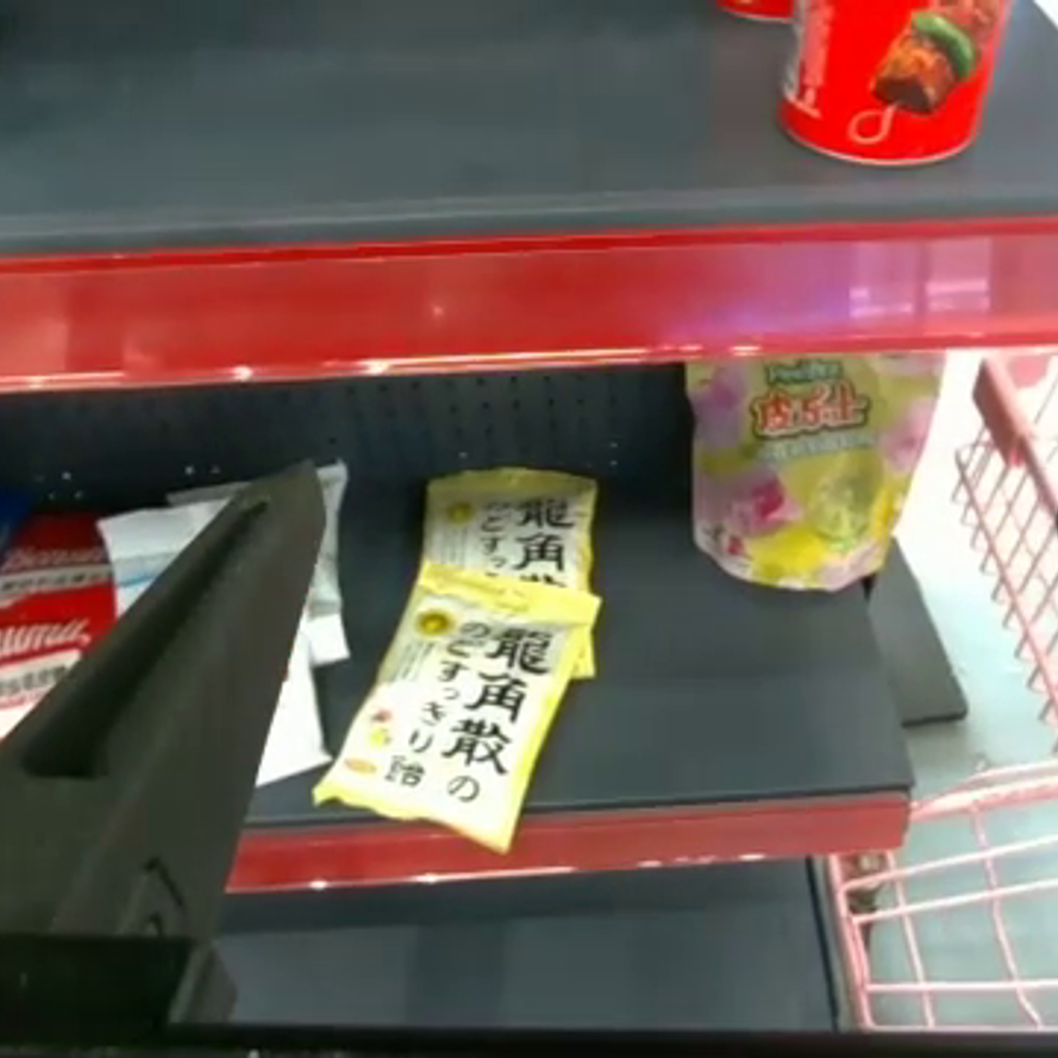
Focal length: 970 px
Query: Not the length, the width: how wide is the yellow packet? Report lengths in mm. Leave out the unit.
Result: 120
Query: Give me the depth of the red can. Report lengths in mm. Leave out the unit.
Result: 288
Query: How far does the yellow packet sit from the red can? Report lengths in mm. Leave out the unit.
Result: 454
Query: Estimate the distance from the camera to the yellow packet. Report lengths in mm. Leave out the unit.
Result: 647
